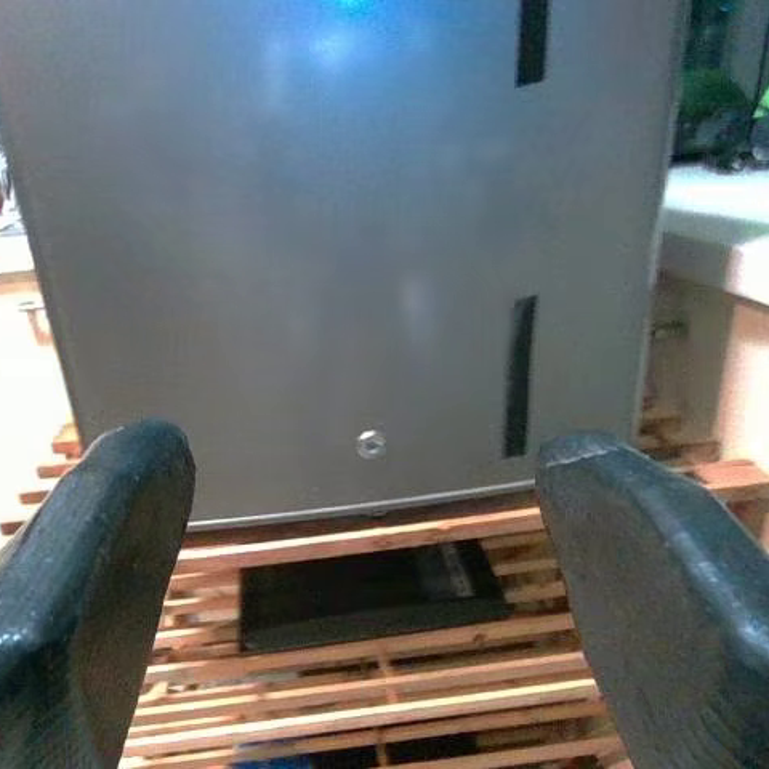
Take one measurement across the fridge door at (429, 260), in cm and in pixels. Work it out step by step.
Real size ≈ 39.4 cm
Endpoints: (36, 260), (656, 260)
Size in pixels = 656 - 36 = 620 px
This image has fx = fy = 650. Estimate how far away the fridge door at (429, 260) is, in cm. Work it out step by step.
Distance = focal length * real size / size in pixels = 650 * 39.4 / 620 = 41.3 cm
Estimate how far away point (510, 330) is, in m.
0.429
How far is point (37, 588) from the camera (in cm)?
6.0
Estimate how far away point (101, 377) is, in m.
0.417
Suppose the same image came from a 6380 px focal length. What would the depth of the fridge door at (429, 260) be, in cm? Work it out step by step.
Distance = focal length * real size / size in pixels = 6380 * 39.4 / 620 = 405.4 cm
